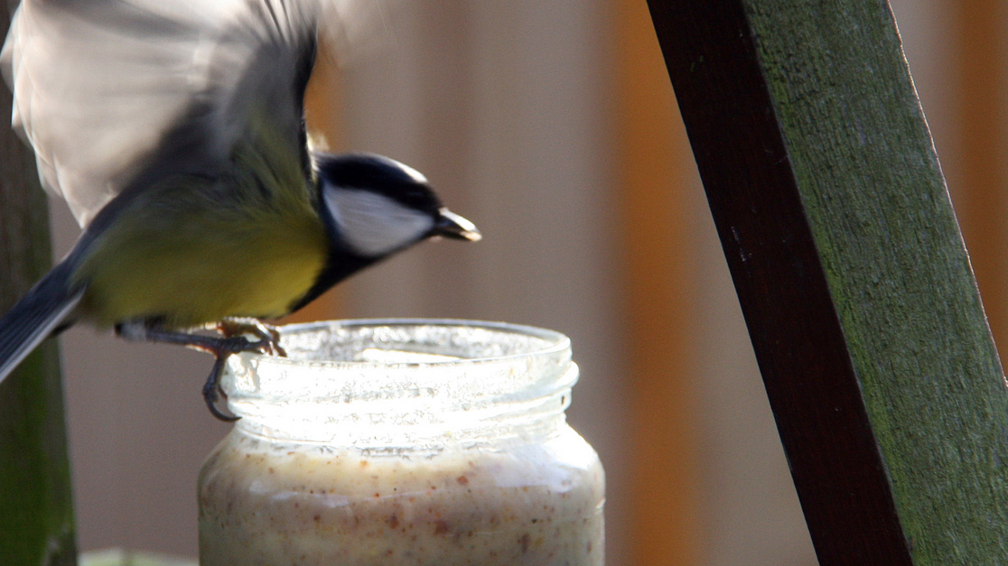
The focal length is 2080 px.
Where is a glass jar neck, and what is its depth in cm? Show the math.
Position in the image: (404, 385)
Opposite edges: (226, 388), (575, 376)
Apparent size = √((575 − 226)² + (388 − 376)²) = 349 px
True size ≈ 7.0 cm
Depth = focal length × true size ÷ apparent size = 2080 × 7.0 ÷ 349 = 41.7 cm
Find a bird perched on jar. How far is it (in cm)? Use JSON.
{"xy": [215, 20], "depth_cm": 41.7}
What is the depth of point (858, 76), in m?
0.354
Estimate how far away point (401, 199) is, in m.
0.530
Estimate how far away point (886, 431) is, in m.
0.345
